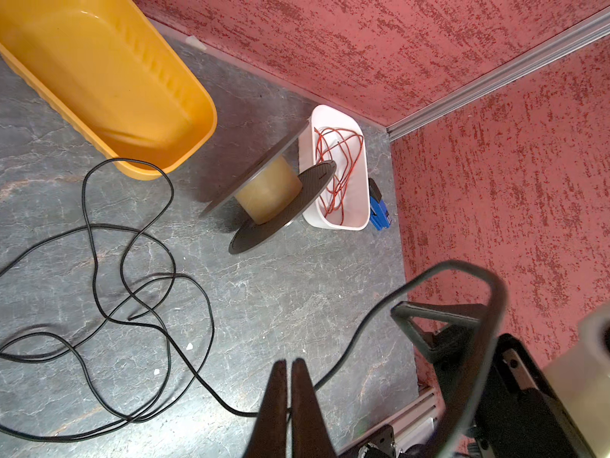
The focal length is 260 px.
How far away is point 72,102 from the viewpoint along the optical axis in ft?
1.04

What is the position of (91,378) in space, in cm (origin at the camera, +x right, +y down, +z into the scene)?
(-25.8, 16.8, 29.5)

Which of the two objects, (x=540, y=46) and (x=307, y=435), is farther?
(x=540, y=46)

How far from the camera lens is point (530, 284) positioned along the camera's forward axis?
60.8 centimetres

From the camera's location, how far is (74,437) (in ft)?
0.91

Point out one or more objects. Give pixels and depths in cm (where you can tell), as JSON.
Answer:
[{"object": "spool", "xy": [268, 194], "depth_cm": 32.7}, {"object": "desk", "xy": [282, 297], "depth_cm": 48.5}, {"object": "black cable", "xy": [90, 226]}]

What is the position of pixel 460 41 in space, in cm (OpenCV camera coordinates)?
(31.5, -35.7, 54.4)

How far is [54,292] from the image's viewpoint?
0.28 meters

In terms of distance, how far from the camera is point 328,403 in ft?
1.70

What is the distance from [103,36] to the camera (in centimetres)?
34.9

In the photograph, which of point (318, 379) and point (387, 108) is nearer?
point (318, 379)

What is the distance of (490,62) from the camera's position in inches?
24.35

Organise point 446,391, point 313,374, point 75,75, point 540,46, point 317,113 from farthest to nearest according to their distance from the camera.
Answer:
1. point 540,46
2. point 317,113
3. point 313,374
4. point 75,75
5. point 446,391

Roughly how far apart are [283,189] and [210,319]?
0.22 m

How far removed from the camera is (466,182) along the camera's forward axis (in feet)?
2.33

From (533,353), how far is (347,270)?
43.2 centimetres

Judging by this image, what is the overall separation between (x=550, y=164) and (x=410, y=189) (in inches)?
12.25

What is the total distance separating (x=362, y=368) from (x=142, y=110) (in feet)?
2.07
